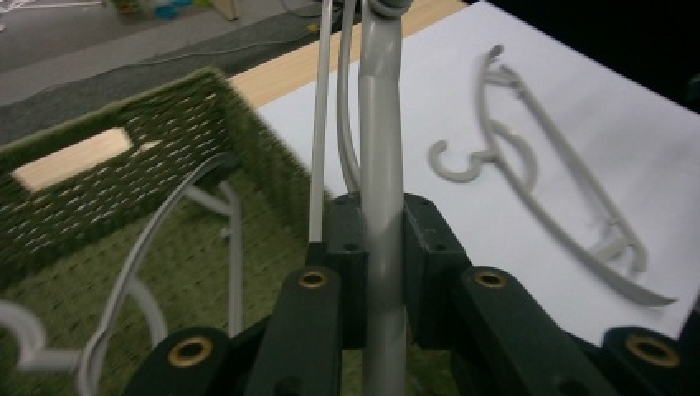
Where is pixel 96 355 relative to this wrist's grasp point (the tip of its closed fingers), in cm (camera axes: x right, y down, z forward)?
(-17.9, 9.8, 12.3)

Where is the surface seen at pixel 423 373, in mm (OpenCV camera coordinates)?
(57, 137, 279)

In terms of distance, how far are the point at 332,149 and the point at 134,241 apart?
231mm

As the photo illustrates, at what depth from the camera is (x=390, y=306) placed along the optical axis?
0.094 metres

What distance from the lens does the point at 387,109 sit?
0.116m

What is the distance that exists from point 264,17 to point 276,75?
1.513 metres

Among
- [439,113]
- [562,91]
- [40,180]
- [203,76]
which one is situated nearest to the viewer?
[203,76]

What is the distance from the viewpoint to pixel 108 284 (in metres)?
0.316

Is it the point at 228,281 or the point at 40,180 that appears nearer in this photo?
the point at 228,281

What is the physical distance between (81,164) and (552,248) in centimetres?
52.1

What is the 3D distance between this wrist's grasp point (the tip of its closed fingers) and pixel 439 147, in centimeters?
36.3

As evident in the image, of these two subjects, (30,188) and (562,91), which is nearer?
(30,188)

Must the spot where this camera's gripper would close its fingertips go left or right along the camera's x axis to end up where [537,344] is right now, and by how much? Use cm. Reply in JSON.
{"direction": "right", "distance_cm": 1.9}

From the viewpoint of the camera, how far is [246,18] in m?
1.779

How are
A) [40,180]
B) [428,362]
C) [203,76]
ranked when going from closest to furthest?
[428,362], [203,76], [40,180]

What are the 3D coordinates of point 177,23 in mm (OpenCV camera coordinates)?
(-826, -833, 1698)

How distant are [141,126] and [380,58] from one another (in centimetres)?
27.2

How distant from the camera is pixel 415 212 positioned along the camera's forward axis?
97 millimetres

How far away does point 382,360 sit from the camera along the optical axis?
9.2 centimetres

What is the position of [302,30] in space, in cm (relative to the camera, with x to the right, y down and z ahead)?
(-23.7, -83.5, 177.8)

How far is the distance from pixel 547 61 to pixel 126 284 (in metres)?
0.667

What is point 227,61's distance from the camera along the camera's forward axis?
1.586 metres

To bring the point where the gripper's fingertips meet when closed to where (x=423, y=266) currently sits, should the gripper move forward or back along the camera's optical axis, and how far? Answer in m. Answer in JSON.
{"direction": "back", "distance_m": 0.035}

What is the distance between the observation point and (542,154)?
18.60 inches

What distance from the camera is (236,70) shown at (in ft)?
5.118
